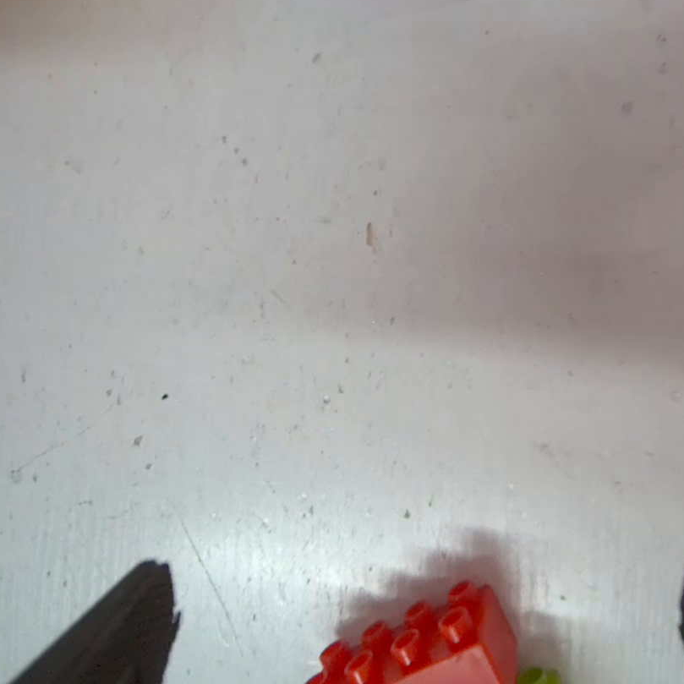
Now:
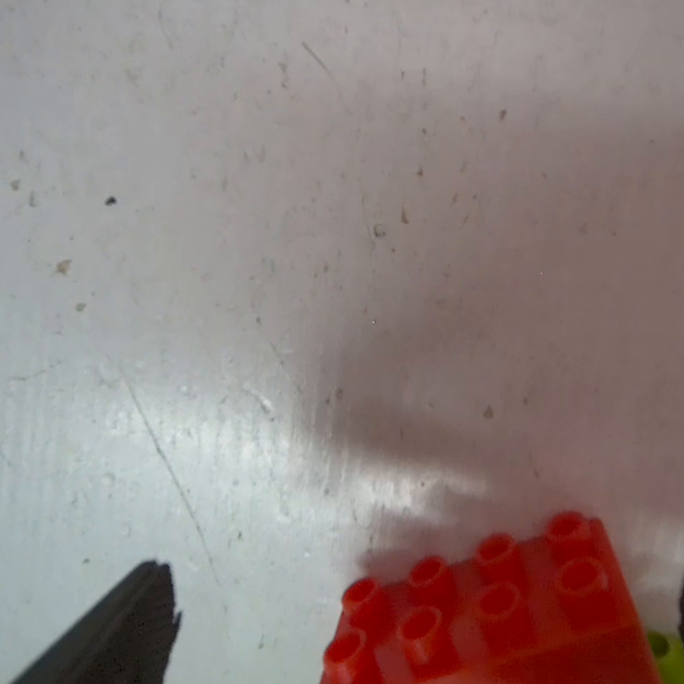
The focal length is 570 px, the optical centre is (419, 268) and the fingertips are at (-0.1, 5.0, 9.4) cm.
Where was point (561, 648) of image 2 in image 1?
[444, 668]
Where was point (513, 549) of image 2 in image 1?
[427, 610]
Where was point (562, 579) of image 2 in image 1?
[446, 624]
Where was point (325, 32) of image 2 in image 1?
[284, 283]
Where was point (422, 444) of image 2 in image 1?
[367, 541]
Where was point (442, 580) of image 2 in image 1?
[382, 634]
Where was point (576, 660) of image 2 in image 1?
[454, 677]
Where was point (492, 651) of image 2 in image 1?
[403, 675]
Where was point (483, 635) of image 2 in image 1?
[399, 665]
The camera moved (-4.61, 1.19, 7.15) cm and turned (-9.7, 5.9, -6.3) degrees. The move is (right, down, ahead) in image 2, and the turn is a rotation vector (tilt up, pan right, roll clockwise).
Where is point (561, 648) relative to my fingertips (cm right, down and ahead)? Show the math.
In image 1: (444, 668)
Lens distortion: small
Without the rotation = (444, 668) rotated by (9.7, -5.9, 6.3) degrees = (351, 537)
Parallax in x = 351 - 561 = -210 px
Pixels from centre = 351 - 419 = -68 px
Depth = (focal length · move right - pixels from centre · move ahead) / parallax = (570 · (-4.61) - (-68) · 7.15) / (-210) = (-2627.7 - (-486.2)) / (-210) = -2141.5 / (-210) = 10.2 cm
Right of the camera ≈ 2.6 cm
Down from the camera ≈ 6.4 cm
From the fingertips = (right, down, depth) - fingertips = (2.6, 6.4, 10.2) - (-0.1, 5.0, 9.4) = (2.7, 1.4, 0.8) cm
Between the fingers? maybe
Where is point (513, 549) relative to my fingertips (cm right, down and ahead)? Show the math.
In image 1: (427, 610)
Lens distortion: small
Without the rotation = (427, 610) rotated by (9.7, -5.9, 6.3) degrees = (340, 488)
Parallax in x = 340 - 513 = -173 px
Pixels from centre = 340 - 419 = -79 px
Depth = (focal length · move right - pixels from centre · move ahead) / parallax = (570 · (-4.61) - (-79) · 7.15) / (-173) = (-2627.7 - (-564.85)) / (-173) = -2062.85 / (-173) = 11.9 cm
Right of the camera ≈ 2.0 cm
Down from the camera ≈ 5.5 cm
From the fingertips = (right, down, depth) - fingertips = (2.0, 5.5, 11.9) - (-0.1, 5.0, 9.4) = (2.1, 0.5, 2.5) cm
Between the fingers? no
